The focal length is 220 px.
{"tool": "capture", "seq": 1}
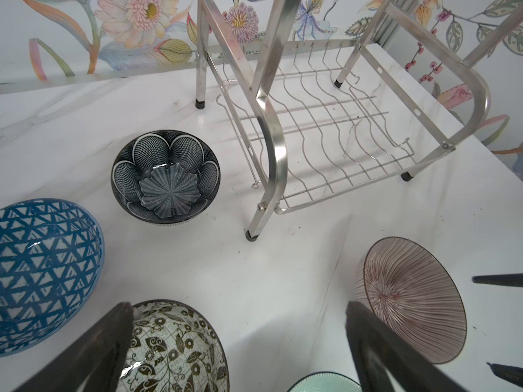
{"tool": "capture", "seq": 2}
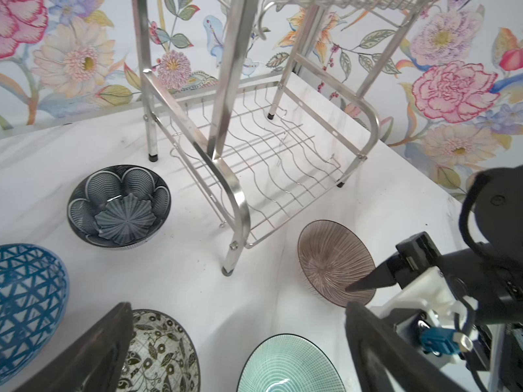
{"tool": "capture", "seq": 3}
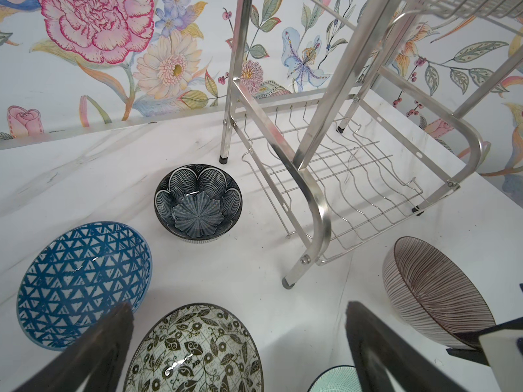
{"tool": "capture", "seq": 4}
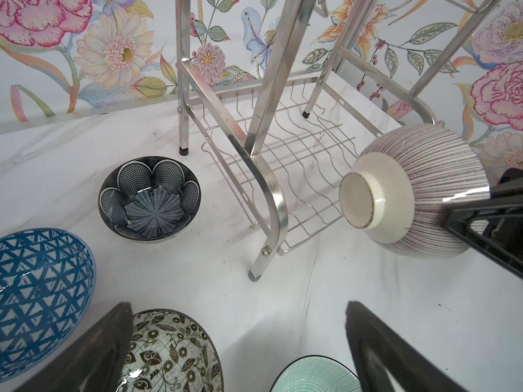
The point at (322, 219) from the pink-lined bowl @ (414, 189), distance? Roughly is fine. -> around 21 centimetres
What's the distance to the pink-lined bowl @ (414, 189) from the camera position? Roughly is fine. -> around 17 centimetres
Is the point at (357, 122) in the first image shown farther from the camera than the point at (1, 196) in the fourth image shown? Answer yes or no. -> yes
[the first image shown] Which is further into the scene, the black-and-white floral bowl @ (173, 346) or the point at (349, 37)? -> the point at (349, 37)
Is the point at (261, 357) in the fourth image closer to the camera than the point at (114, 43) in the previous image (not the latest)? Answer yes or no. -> yes
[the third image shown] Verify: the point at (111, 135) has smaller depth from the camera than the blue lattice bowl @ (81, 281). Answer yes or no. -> no
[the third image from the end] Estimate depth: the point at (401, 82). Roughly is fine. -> around 64 centimetres
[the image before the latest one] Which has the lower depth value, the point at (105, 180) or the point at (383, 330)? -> the point at (383, 330)
